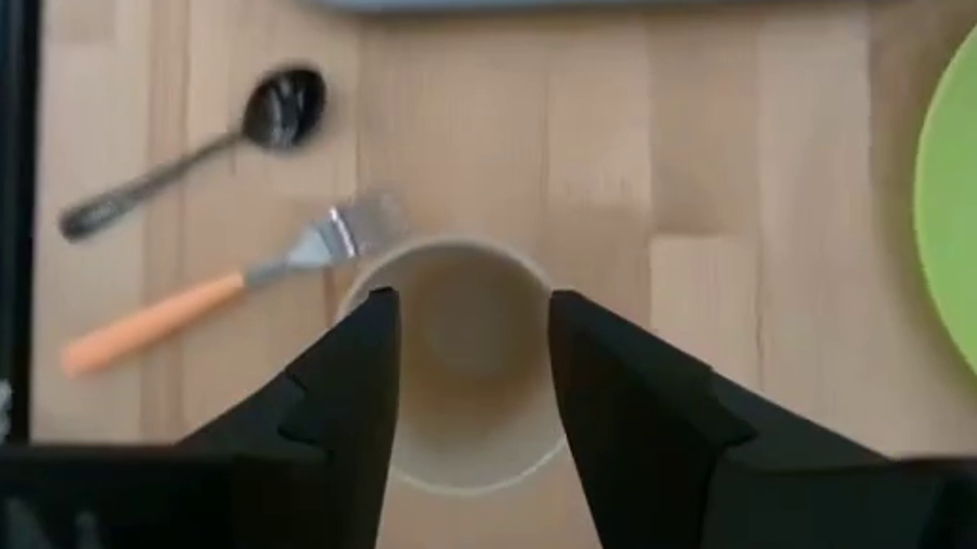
If the photo were rotated 180 degrees, would the cup at 476,359 be to the right or left of the dark spoon at 286,103?
Answer: Left
In the camera image, if the gripper moves a little to the right, is it moving toward or away from the dark spoon at 286,103?
Answer: Away from
If you slide a sheet of paper down over the printed photo from its top edge, which of the cup at 476,359 or the dark spoon at 286,103 gets hidden first?
Answer: The dark spoon
